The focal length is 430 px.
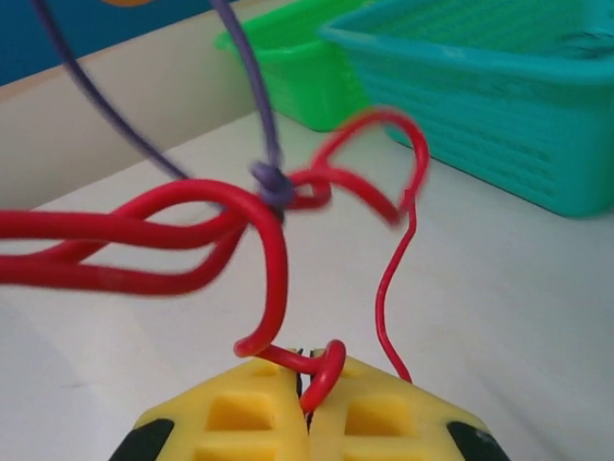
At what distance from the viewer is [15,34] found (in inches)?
18.12

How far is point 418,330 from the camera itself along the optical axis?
21.6 cm

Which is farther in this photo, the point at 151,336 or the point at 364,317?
the point at 151,336

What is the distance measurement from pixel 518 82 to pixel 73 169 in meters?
0.53

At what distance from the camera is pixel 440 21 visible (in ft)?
1.26

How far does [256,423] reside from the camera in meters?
0.07

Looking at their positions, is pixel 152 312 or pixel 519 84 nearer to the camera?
pixel 519 84

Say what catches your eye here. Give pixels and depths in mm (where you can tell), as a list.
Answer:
- red cable (272, 253)
- thin purple-looking strand (265, 122)
- teal basket (523, 100): 205 mm
- green basket (316, 68): 374 mm

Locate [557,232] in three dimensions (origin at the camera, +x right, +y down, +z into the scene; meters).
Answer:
(0.143, 0.001, 0.244)

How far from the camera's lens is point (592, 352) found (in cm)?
18.3

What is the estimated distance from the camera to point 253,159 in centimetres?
43.7

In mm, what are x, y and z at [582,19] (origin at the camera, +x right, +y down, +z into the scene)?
(292, -224, 446)

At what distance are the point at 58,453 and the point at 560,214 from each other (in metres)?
0.30

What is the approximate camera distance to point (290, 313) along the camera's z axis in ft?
0.82

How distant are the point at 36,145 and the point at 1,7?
152 mm

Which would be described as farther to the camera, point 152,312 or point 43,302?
point 43,302

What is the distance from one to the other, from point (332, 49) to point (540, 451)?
0.32 m

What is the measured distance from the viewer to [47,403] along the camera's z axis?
0.24m
